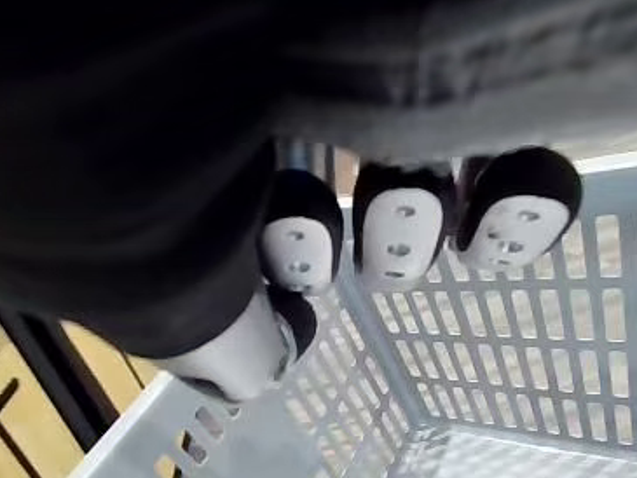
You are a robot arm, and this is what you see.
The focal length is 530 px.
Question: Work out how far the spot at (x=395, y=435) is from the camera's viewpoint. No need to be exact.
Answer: about 359 mm

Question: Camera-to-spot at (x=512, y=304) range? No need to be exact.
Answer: about 281 mm

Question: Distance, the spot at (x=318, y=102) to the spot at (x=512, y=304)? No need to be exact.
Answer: about 241 mm

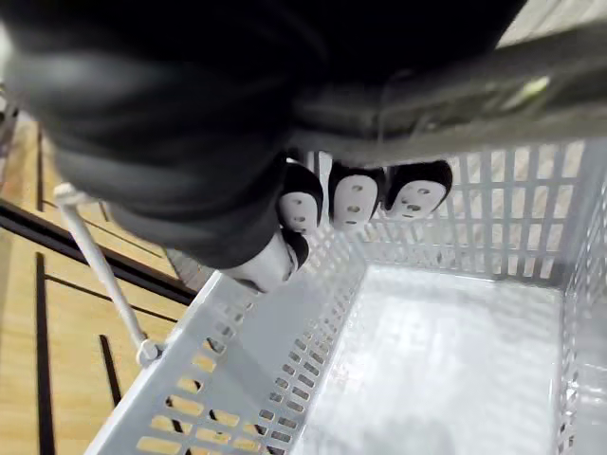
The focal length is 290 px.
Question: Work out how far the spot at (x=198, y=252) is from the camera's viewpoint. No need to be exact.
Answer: about 76 mm

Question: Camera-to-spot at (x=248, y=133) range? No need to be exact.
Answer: about 58 mm

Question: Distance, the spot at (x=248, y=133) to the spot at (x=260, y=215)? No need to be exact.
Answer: about 23 mm

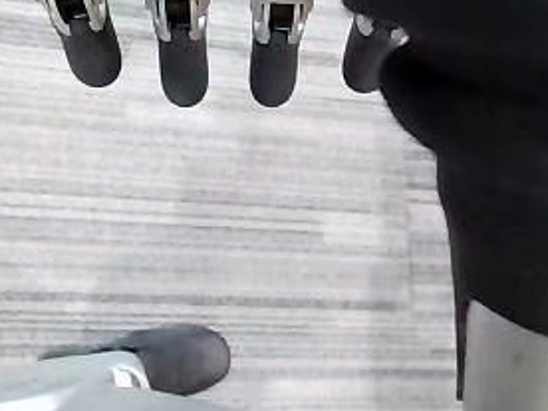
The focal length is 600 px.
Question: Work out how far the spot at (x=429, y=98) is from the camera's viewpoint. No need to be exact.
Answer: about 66 mm

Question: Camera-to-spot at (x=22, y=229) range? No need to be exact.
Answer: about 551 mm

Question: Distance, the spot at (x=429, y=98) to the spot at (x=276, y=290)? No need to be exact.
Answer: about 549 mm

